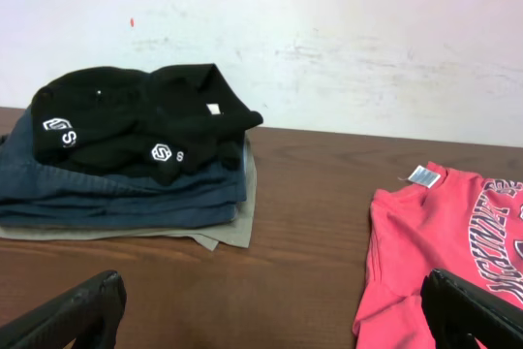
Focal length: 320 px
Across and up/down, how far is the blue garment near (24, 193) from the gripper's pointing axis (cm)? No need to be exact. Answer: Left by 23 centimetres, down by 7 centimetres
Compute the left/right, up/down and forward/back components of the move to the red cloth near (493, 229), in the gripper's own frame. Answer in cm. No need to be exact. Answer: Right by 28 centimetres, down by 16 centimetres, forward by 25 centimetres
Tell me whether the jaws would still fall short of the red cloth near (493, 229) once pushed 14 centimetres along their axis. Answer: Yes
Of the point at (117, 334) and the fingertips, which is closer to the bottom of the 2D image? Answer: The point at (117, 334)
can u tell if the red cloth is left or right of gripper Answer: Right
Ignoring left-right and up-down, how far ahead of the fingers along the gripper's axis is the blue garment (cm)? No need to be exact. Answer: 17 centimetres
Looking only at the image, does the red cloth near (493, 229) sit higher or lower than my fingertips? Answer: Higher
